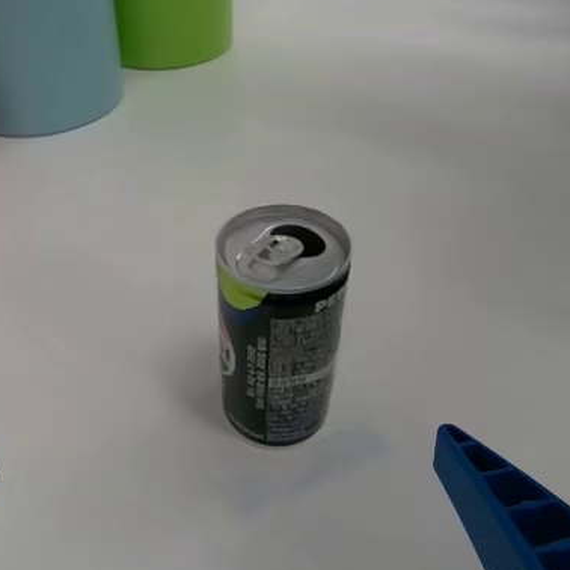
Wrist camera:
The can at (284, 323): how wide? Close to 0.050 metres.
